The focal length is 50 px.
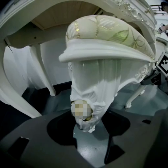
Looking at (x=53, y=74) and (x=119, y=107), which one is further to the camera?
(x=53, y=74)

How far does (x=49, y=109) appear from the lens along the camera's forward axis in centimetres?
42.5

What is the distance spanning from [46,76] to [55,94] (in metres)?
0.258

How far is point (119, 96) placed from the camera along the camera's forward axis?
1.485 feet

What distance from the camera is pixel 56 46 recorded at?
343 mm

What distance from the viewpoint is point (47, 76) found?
0.441 metres

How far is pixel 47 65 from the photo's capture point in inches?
16.92

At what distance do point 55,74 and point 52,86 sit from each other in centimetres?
14.1

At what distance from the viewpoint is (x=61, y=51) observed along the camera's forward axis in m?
0.385

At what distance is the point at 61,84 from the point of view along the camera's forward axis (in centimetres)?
60.2

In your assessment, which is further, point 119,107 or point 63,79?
point 63,79

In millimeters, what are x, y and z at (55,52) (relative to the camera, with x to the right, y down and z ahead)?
(-265, -286, 374)

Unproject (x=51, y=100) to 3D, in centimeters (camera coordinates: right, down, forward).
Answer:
(-39.8, 19.5, 52.8)

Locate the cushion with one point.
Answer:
[110,33]

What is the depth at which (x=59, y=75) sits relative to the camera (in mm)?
535

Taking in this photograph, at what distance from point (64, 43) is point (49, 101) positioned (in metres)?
0.624

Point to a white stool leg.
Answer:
(91, 88)

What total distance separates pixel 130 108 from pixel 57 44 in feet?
2.831
